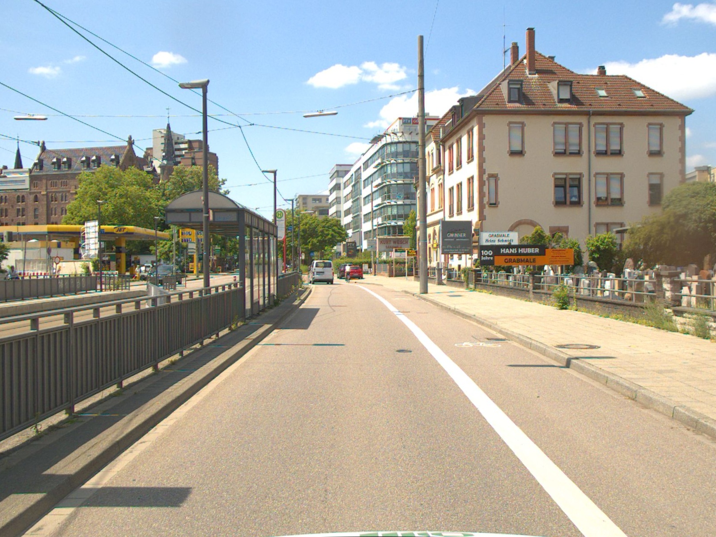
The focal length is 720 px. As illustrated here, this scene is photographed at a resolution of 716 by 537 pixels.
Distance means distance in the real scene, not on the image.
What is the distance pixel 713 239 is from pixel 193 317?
30.6m

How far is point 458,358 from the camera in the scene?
464 inches

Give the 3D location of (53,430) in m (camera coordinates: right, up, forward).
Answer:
(-2.59, -1.31, 6.23)

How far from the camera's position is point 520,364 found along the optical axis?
10992 mm

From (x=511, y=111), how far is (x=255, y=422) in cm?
4517

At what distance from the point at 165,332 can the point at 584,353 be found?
639cm

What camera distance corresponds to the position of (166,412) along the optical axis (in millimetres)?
7202

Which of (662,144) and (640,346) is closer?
(640,346)

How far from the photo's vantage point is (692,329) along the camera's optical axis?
1368cm

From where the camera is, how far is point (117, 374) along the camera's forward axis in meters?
7.96

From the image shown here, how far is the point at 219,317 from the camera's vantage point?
13.8m

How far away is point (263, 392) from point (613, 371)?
4653 mm

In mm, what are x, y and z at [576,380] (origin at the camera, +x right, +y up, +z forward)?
(2905, -1423, 9560)

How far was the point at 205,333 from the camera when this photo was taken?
12.6 metres

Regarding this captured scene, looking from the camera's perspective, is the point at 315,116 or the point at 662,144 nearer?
the point at 315,116

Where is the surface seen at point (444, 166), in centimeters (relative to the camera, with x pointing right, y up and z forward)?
(735, 823, 6112)

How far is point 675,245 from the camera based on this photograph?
3586 cm

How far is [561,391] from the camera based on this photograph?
8.67 metres

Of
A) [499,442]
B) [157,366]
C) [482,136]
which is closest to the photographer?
[499,442]

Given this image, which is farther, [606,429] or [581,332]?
[581,332]

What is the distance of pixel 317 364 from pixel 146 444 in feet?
16.2

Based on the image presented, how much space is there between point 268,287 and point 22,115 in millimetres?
21350

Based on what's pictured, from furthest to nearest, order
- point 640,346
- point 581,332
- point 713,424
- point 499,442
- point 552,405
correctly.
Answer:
point 581,332, point 640,346, point 552,405, point 713,424, point 499,442
